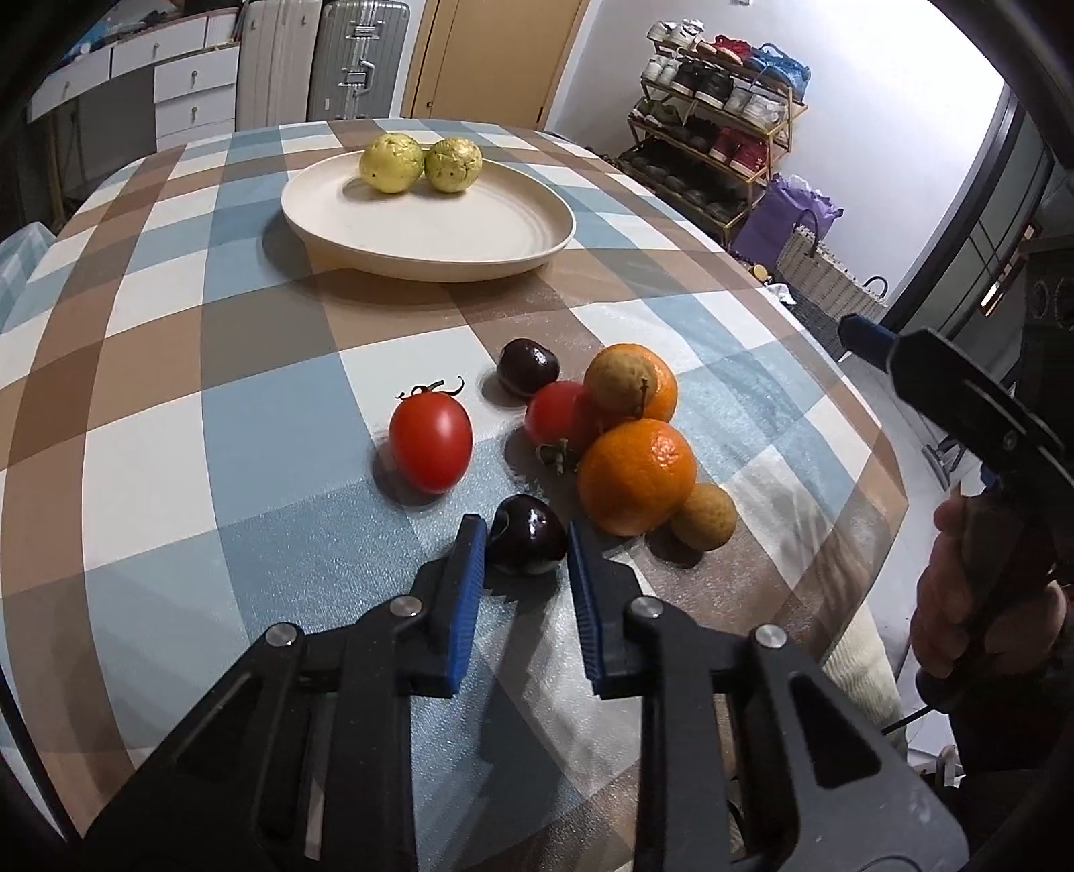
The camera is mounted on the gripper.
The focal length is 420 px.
Prompt: In comparison to the white plate at pixel (505,225), how is the tomato at pixel (430,434) placed relative to the camera: closer or farther?
Response: closer

Prompt: If the white plate at pixel (505,225) were slid to the orange at pixel (636,476), which way would it move in the image, down or up?
Response: down

Prompt: Down or up in the picture: which way must the white plate at pixel (505,225) go to end up at the tomato at pixel (430,434)?
Response: down

Prompt: Which horizontal direction in the frame leads the tomato at pixel (430,434) to the orange at pixel (636,476)?
Response: right

